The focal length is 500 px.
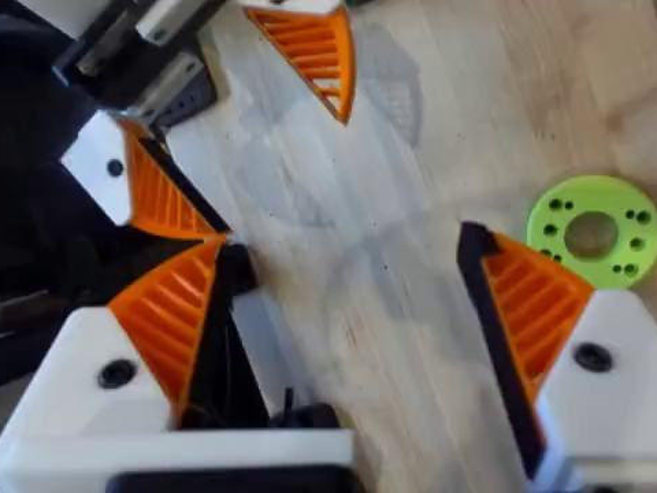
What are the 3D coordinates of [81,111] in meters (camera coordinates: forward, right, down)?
(0.286, -0.140, -0.077)

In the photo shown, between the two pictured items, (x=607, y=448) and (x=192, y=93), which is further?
(x=192, y=93)

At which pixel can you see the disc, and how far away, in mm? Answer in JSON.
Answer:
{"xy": [593, 229], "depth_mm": 369}

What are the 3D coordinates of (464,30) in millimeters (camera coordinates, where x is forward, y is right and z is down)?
(391, 108, -171)

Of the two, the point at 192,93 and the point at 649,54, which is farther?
the point at 192,93

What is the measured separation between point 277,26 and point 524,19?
0.686 ft

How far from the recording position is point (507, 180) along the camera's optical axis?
391 mm

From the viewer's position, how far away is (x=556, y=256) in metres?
0.372

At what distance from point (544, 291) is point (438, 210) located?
274 millimetres

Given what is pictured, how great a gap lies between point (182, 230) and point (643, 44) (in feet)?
1.123

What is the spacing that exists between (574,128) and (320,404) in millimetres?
316

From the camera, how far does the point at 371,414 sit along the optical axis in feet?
1.485

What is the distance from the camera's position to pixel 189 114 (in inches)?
19.14

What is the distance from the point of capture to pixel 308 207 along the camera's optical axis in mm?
455

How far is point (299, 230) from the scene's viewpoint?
46.1 centimetres

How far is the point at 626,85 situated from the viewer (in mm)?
356

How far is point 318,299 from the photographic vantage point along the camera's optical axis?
1.514 ft

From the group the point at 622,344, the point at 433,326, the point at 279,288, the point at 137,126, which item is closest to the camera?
the point at 622,344
